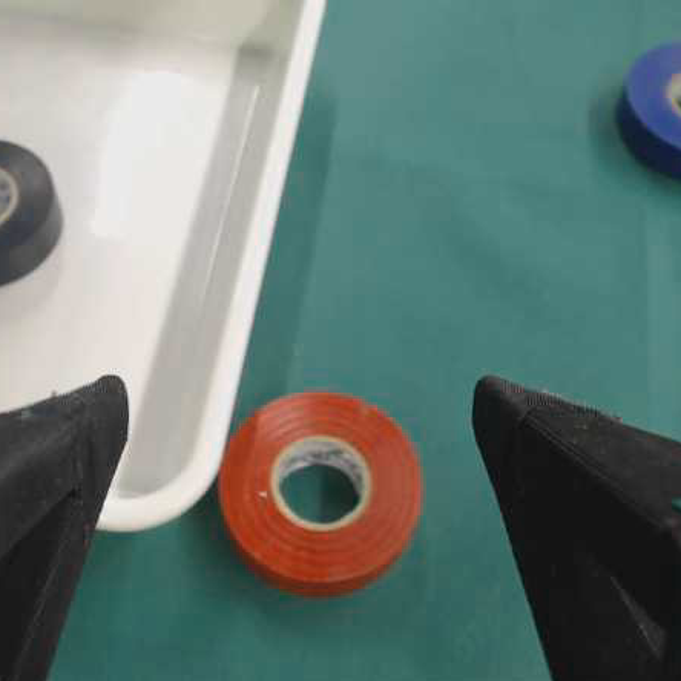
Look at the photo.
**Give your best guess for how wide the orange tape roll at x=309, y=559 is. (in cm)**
7.2

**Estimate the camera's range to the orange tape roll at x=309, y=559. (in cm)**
33.9

